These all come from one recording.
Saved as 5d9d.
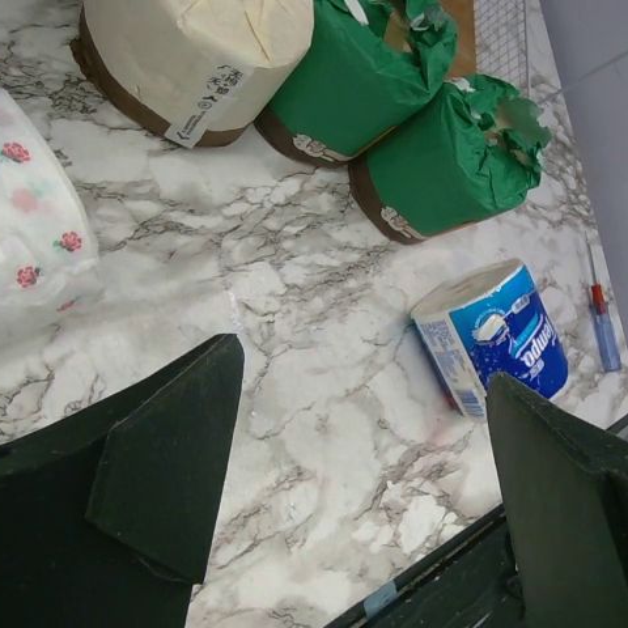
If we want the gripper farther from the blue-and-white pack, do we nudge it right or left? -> left
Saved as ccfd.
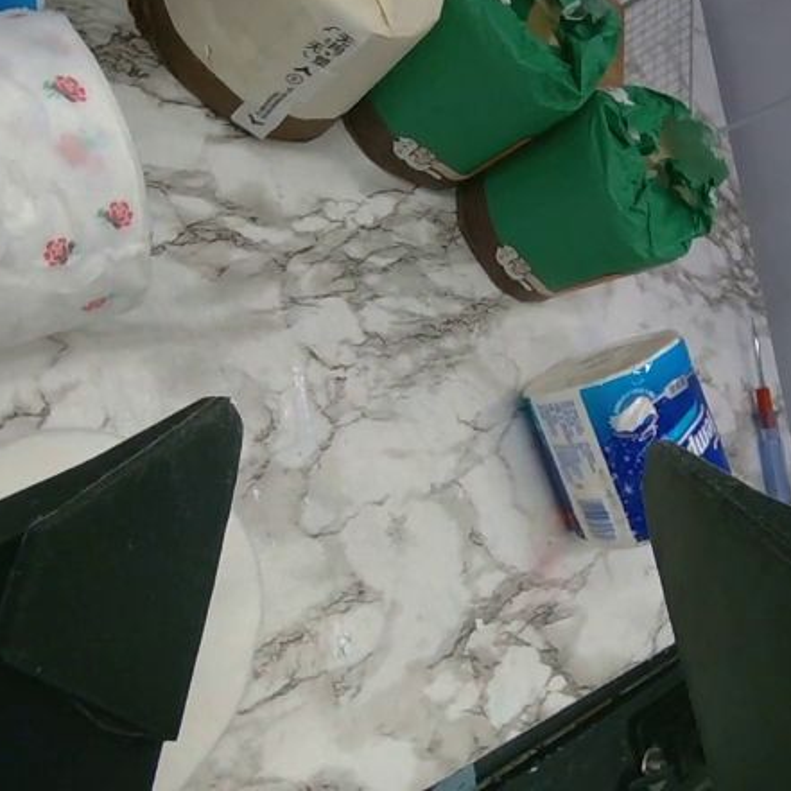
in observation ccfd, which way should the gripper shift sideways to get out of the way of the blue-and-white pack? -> left
